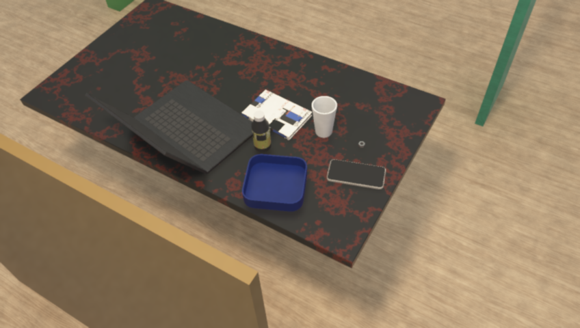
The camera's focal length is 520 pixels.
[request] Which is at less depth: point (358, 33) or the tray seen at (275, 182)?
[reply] Going with the tray seen at (275, 182).
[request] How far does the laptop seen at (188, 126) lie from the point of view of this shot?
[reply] Roughly 1.55 metres.
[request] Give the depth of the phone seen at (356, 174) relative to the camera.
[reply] 1.43 metres from the camera.
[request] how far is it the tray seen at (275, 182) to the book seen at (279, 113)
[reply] Estimated: 0.25 metres.
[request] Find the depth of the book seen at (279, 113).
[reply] Estimated at 1.57 metres.
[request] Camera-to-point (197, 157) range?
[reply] Maybe 1.48 metres.
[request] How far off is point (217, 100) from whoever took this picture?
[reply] Roughly 1.62 metres.
